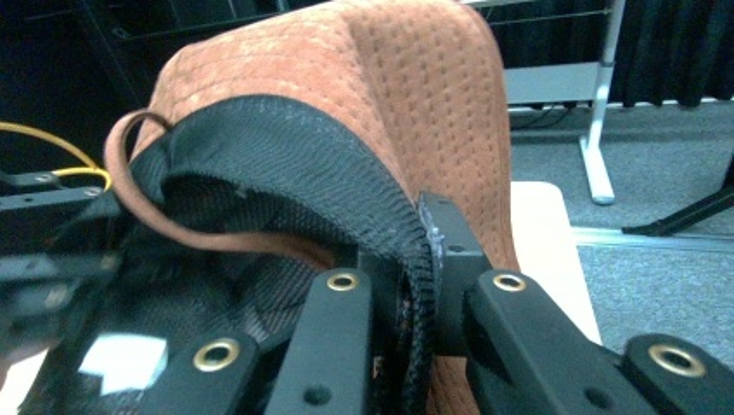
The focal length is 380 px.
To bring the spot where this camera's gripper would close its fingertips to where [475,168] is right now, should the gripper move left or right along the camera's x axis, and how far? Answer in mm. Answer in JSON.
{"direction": "right", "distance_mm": 38}

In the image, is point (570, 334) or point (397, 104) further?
point (397, 104)

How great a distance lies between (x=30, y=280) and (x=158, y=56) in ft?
5.234

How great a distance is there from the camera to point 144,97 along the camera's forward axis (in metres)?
1.436

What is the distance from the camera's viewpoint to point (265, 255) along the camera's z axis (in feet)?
0.469

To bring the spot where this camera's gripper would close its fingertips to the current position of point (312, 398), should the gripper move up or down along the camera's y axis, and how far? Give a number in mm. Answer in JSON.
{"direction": "down", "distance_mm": 20}

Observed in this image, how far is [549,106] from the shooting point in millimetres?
2017

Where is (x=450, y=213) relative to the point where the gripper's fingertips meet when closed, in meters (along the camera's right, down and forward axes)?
(0.013, -0.005, -0.013)

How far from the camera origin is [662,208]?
4.276ft

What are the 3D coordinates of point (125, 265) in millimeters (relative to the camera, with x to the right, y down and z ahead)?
(-90, 22, 140)

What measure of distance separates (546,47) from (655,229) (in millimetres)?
990

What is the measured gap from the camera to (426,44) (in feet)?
0.490

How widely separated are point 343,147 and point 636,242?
1.401 meters

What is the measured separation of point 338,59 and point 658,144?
199.7 cm

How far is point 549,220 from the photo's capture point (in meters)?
0.448

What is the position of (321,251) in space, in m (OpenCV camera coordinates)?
(-0.016, 0.015, 0.130)

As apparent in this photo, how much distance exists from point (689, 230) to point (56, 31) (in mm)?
2167

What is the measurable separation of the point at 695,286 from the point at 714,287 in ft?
0.138

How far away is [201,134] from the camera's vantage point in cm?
10.2

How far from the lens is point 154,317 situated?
0.464ft

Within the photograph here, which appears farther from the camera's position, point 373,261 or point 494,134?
point 494,134

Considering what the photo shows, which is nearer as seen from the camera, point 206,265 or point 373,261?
point 373,261

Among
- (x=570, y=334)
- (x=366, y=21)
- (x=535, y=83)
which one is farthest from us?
(x=535, y=83)

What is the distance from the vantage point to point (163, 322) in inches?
5.55

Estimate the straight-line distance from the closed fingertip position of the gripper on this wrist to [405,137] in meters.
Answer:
0.048

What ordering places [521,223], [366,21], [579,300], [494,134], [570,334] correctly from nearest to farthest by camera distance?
1. [570,334]
2. [366,21]
3. [494,134]
4. [579,300]
5. [521,223]

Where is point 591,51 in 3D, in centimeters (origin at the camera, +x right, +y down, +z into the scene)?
(103.5, -72.0, 172.1)
